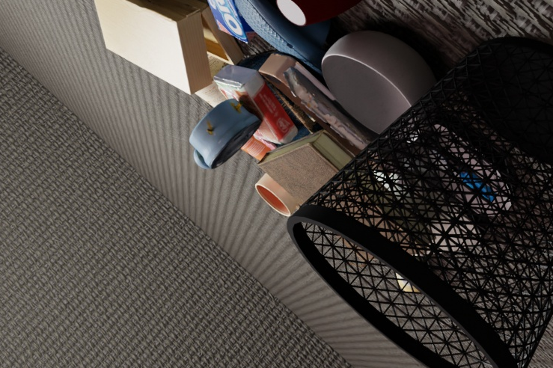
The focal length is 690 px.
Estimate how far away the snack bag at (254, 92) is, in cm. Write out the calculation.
Edges: (226, 65), (287, 143)
Physical size ~ 13.2 cm
Size in the image = sqrt((287 - 226)**2 + (143 - 65)**2) = 99 px
Distance from the camera = focal length * physical size / size in the image = 690 * 13.2 / 99 = 92.0 cm
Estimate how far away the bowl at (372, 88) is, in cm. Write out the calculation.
Edges: (343, 37), (407, 110)
Physical size ~ 10.5 cm
Size in the image = sqrt((407 - 343)**2 + (110 - 37)**2) = 97 px
Distance from the camera = focal length * physical size / size in the image = 690 * 10.5 / 97 = 74.7 cm
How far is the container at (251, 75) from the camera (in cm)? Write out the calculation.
Edges: (213, 79), (324, 127)
Physical size ~ 17.4 cm
Size in the image = sqrt((324 - 213)**2 + (127 - 79)**2) = 121 px
Distance from the camera = focal length * physical size / size in the image = 690 * 17.4 / 121 = 99.2 cm
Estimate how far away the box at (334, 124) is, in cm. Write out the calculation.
Edges: (263, 62), (362, 151)
Physical size ~ 16.1 cm
Size in the image = sqrt((362 - 263)**2 + (151 - 62)**2) = 133 px
Distance from the camera = focal length * physical size / size in the image = 690 * 16.1 / 133 = 83.5 cm
